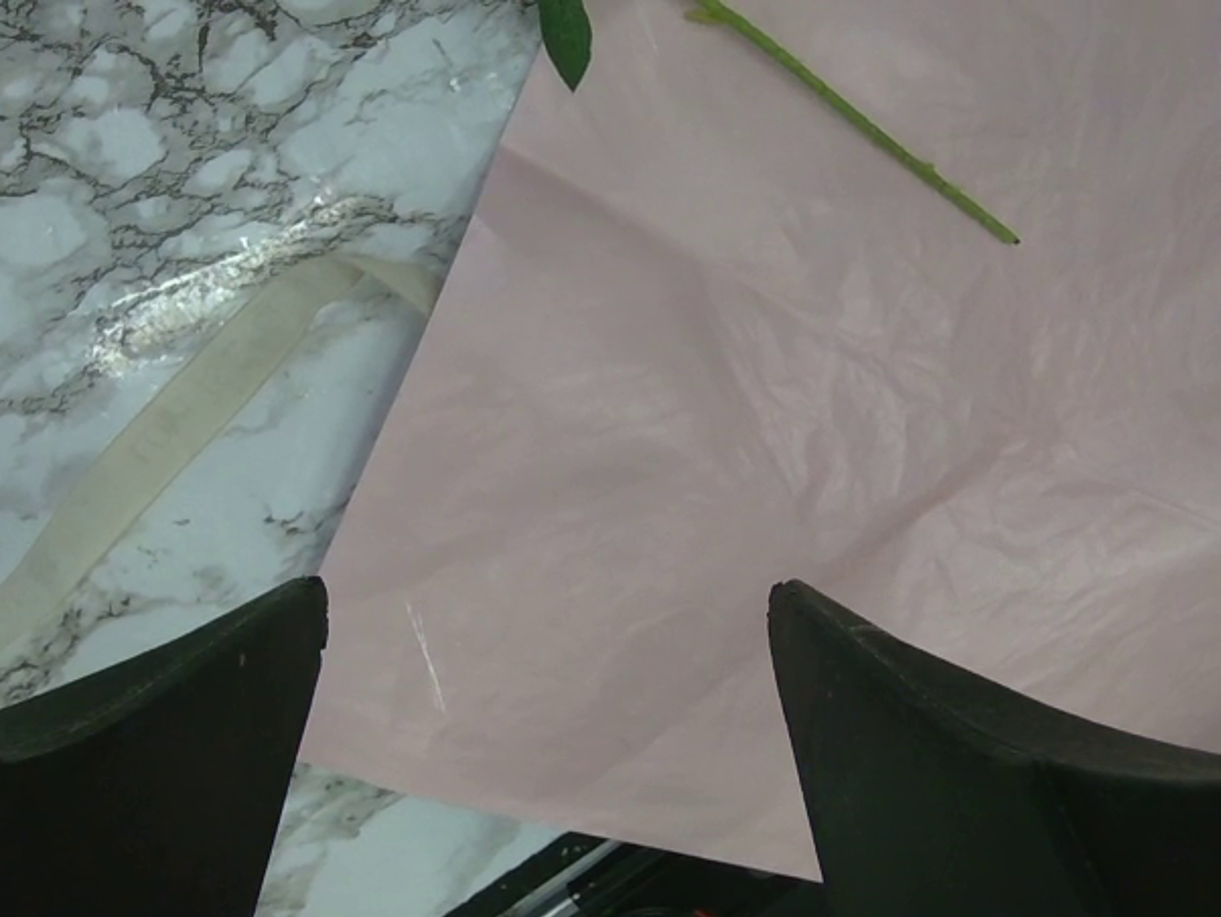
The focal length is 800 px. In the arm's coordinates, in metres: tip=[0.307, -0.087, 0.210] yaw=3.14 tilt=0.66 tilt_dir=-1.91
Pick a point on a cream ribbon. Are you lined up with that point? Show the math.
Cream ribbon: at (254, 343)
Spot straight below the gripper: (448, 427)
Gap right in the image ~ -0.072 m
Gap up in the image ~ 0.037 m
Image right, in the arm's axes = (cos(yaw), sin(yaw)) = (cos(3.14), sin(3.14)) = (-1.000, 0.002)
Image up, in the arm's axes = (-sin(yaw), cos(yaw)) = (-0.002, -1.000)
Move = gap right * image right + gap up * image up = -0.072 * (-1.000, 0.002) + 0.037 * (-0.002, -1.000) = (0.072, -0.037) m
New position = tip + move = (0.307, -0.087) + (0.072, -0.037) = (0.379, -0.124) m
Length of the move = sqrt(0.072**2 + (-0.037)**2) = 0.081 m
Lined up (within 0.02 m)? 0.081 >= 0.02, so no
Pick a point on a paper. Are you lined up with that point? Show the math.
Paper: at (727, 364)
Spot straight below the gripper: (448, 427)
Gap right in the image ~ 0.124 m
Gap up in the image ~ 0.023 m
Image right, in the arm's axes = (cos(yaw), sin(yaw)) = (cos(3.14), sin(3.14)) = (-1.000, 0.002)
Image up, in the arm's axes = (-sin(yaw), cos(yaw)) = (-0.002, -1.000)
Move = gap right * image right + gap up * image up = 0.124 * (-1.000, 0.002) + 0.023 * (-0.002, -1.000) = (-0.124, -0.023) m
New position = tip + move = (0.307, -0.087) + (-0.124, -0.023) = (0.183, -0.110) m
Length of the move = sqrt((-0.124)**2 + (-0.023)**2) = 0.126 m
Lined up (within 0.02 m)? 0.126 >= 0.02, so no
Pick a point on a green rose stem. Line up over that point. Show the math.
Green rose stem: at (863, 122)
Spot straight below the gripper: (448, 427)
Gap right in the image ~ 0.179 m
Gap up in the image ~ 0.124 m
Image right, in the arm's axes = (cos(yaw), sin(yaw)) = (cos(3.14), sin(3.14)) = (-1.000, 0.002)
Image up, in the arm's axes = (-sin(yaw), cos(yaw)) = (-0.002, -1.000)
Move = gap right * image right + gap up * image up = 0.179 * (-1.000, 0.002) + 0.124 * (-0.002, -1.000) = (-0.179, -0.124) m
New position = tip + move = (0.307, -0.087) + (-0.179, -0.124) = (0.128, -0.211) m
Length of the move = sqrt((-0.179)**2 + (-0.124)**2) = 0.218 m
Lined up before the move (within 0.02 m)? 0.218 >= 0.02, so no
